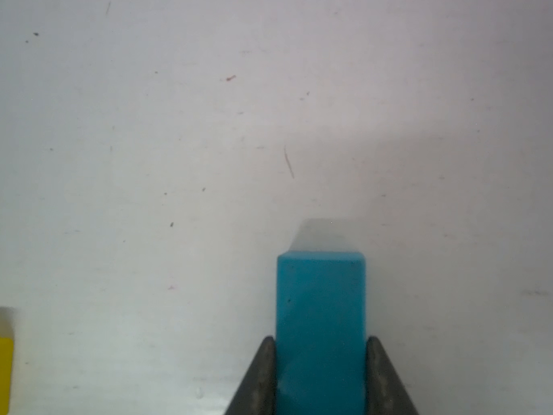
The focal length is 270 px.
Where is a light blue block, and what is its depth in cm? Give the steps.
Location: (320, 297)
Opposite edges: (276, 346), (365, 347)
Apparent span = sqrt((365 - 276)^2 + (347 - 346)^2) = 89 px
Actual span: about 2.7 cm
Depth = focal length * actual span / apparent span = 270 * 2.7 / 89 = 8.2 cm
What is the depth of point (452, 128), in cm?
9.8
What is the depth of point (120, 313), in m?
0.105
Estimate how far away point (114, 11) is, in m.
0.115
